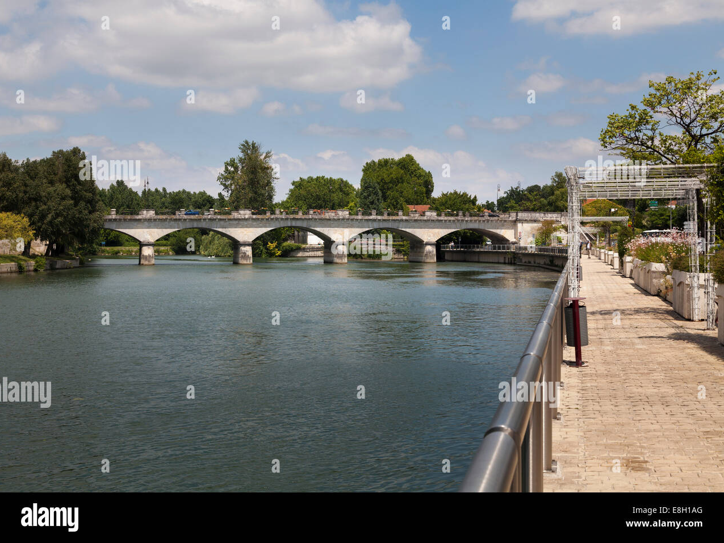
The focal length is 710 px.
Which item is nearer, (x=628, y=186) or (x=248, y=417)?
(x=248, y=417)

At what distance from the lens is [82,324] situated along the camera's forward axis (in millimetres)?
30792

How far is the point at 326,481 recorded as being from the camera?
1149 cm

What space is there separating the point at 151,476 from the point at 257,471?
1.76m

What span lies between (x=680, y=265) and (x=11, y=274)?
6010 cm

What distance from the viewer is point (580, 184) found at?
965 inches

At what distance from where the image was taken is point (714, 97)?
22.7m

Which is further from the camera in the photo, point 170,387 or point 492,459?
point 170,387

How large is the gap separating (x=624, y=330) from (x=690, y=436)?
1066 centimetres

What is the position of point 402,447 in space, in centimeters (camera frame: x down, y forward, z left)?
(325, 1310, -74)

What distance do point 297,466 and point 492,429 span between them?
9.61 meters

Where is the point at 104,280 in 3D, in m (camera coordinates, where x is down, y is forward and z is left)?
(0.77, 58.52, 21.27)

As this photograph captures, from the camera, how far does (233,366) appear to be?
21.6 metres

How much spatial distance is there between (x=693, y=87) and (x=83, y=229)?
65.6 metres

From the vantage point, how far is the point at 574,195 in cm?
2563

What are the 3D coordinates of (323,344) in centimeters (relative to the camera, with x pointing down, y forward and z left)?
(263, 2561, 139)

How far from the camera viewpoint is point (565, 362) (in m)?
14.1

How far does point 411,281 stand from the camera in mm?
61064

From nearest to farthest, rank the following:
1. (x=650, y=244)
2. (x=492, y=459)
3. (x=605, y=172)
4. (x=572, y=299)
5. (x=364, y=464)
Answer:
(x=492, y=459)
(x=364, y=464)
(x=572, y=299)
(x=605, y=172)
(x=650, y=244)

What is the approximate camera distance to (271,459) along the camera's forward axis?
41.6 ft

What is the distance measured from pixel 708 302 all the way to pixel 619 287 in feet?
55.3
